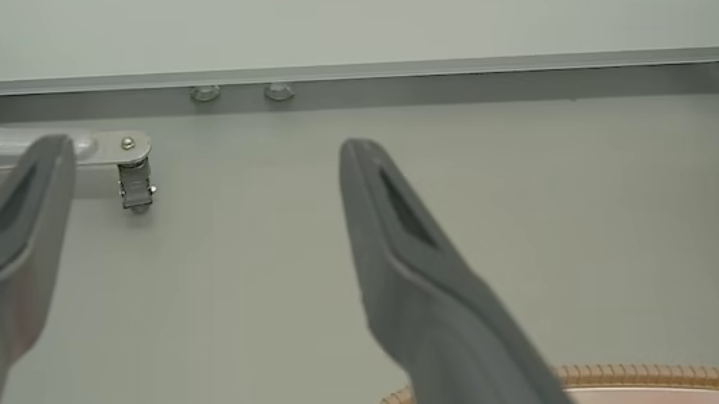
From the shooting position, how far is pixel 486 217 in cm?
76.2

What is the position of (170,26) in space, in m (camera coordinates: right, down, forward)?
(-0.216, -0.206, 0.737)

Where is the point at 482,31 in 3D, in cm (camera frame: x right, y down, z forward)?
(13.7, -19.7, 80.6)

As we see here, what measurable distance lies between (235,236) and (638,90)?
56.5 cm

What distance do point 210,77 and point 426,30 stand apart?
25.9 centimetres

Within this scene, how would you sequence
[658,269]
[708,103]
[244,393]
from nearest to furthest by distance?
[244,393]
[658,269]
[708,103]

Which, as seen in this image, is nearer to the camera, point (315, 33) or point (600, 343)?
point (600, 343)

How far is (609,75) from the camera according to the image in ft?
3.165

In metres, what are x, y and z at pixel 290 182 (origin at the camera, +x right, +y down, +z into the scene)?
(-0.080, -0.023, 0.782)

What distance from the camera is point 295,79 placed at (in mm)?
815

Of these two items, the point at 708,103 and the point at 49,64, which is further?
the point at 708,103

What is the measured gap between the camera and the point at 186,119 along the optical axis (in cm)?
85.5

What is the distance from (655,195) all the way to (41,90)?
722 millimetres

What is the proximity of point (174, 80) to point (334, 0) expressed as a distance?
216 mm

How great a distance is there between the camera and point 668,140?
875 mm

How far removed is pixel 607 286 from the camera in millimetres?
707

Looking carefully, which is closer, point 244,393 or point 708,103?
point 244,393

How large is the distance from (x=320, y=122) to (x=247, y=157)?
0.115 meters

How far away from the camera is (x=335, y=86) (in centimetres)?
92.2

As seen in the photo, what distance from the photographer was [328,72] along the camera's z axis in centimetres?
81.6

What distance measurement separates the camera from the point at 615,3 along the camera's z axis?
2.639ft

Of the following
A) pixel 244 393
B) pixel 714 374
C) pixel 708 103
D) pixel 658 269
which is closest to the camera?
pixel 714 374

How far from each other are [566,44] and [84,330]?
24.78 inches
